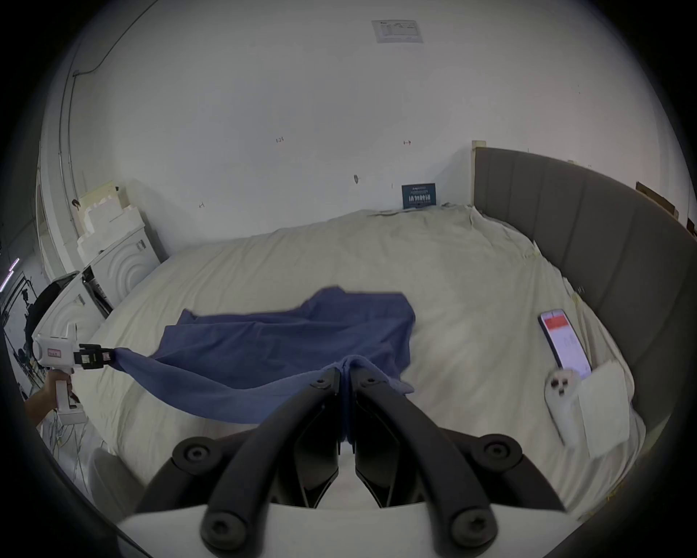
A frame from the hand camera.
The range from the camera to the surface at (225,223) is 43.9 inches.
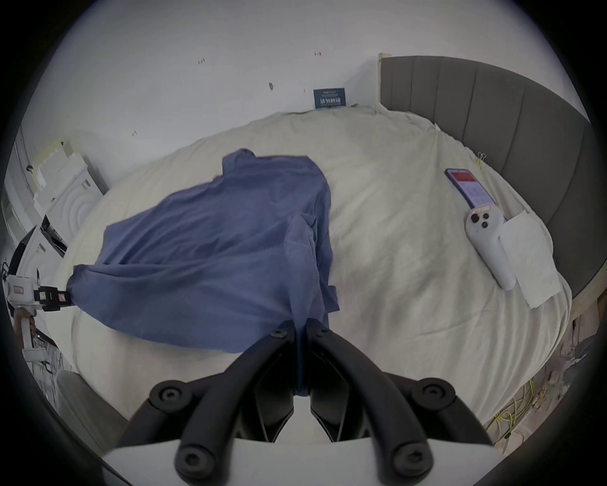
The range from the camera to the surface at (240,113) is 31.4 inches.
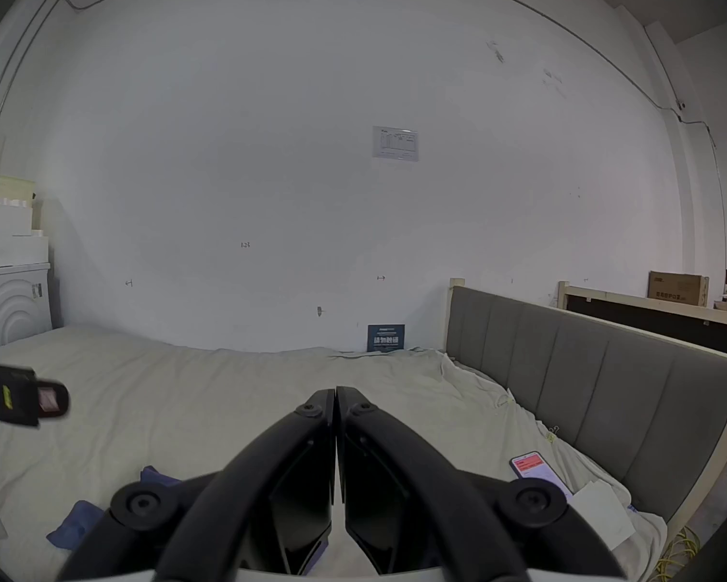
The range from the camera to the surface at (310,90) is 41.3 inches.
